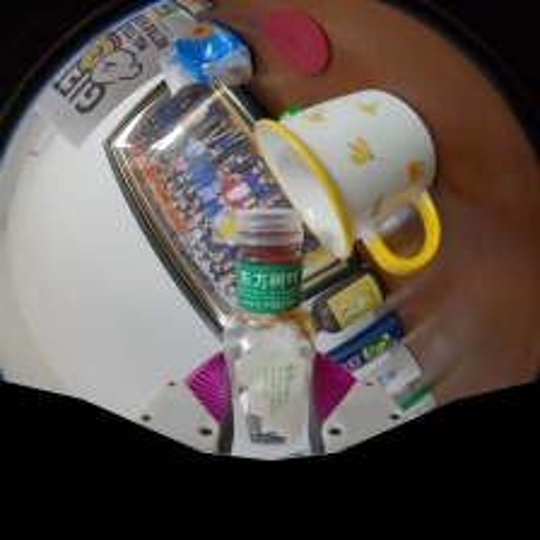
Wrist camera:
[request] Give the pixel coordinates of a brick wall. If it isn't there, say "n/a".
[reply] n/a
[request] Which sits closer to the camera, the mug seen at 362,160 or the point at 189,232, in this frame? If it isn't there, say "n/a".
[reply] The mug seen at 362,160
